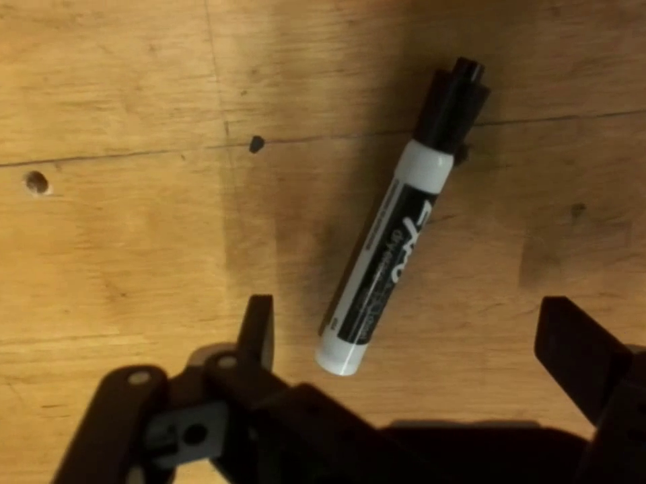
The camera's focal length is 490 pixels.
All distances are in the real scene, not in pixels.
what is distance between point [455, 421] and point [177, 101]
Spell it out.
seventeen centimetres
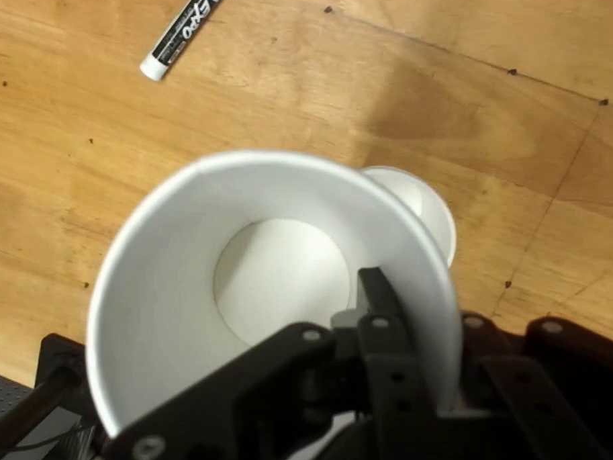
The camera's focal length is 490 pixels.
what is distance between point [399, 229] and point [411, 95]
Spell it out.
twenty-seven centimetres
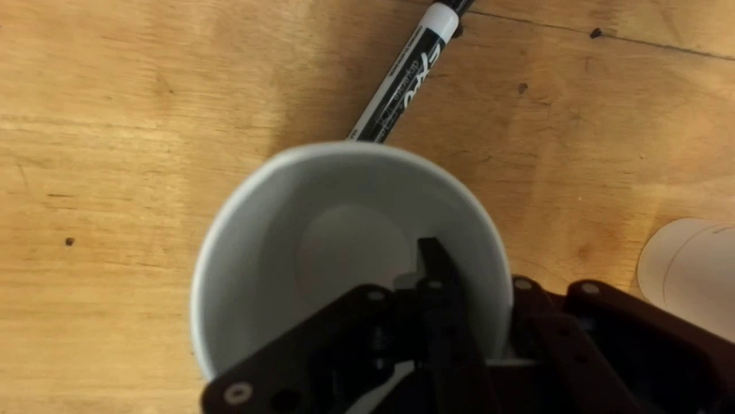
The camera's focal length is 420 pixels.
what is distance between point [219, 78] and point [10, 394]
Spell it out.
twenty-one centimetres
